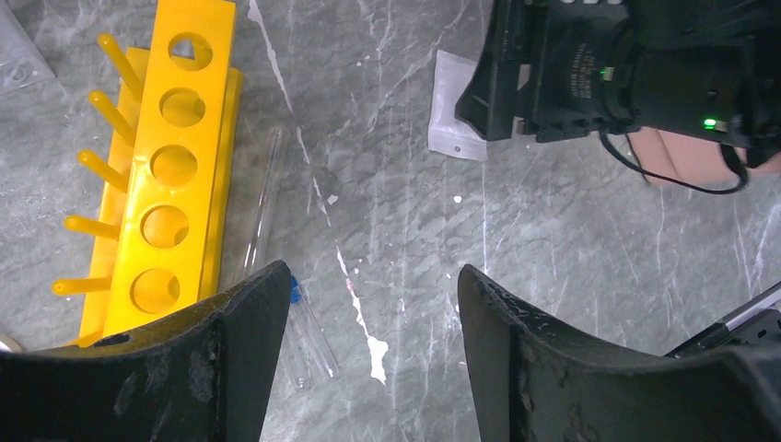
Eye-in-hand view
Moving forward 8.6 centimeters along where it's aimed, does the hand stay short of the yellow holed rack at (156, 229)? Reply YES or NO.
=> NO
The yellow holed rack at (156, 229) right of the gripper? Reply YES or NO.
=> NO
